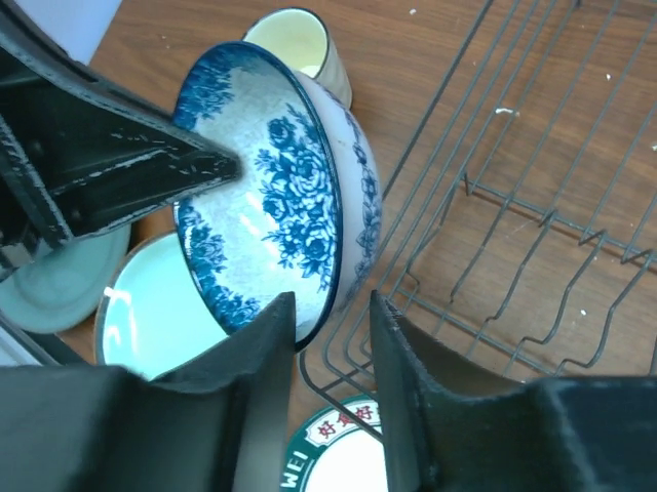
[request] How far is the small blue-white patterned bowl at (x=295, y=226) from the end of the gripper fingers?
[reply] 5.8 centimetres
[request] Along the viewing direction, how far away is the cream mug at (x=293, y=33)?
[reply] 35.8 centimetres
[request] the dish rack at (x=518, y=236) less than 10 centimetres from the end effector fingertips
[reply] no
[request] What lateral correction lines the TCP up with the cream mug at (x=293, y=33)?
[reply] left: 3.8 centimetres
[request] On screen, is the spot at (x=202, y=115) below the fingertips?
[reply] no
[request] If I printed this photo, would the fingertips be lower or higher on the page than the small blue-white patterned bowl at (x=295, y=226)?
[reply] lower
